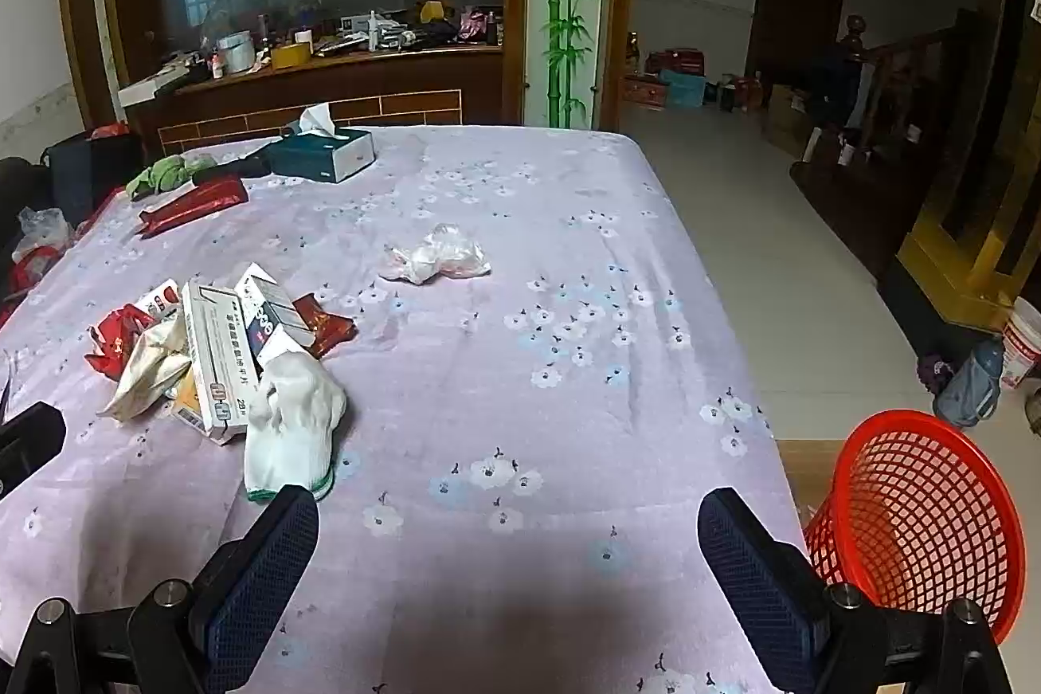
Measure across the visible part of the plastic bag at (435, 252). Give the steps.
Real span ~ 9.2 cm
Endpoints: (383, 261), (481, 246)
Apparent span = sqrt((481 - 383)**2 + (261 - 246)**2) = 99 px
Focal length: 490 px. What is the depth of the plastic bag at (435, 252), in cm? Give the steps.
Depth = focal length * real span / apparent span = 490 * 9.2 / 99 = 45.5 cm
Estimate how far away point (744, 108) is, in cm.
378.8
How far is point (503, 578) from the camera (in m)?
0.248
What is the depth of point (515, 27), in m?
1.002
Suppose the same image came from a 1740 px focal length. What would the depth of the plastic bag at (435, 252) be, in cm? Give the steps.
Depth = focal length * real span / apparent span = 1740 * 9.2 / 99 = 161.7 cm
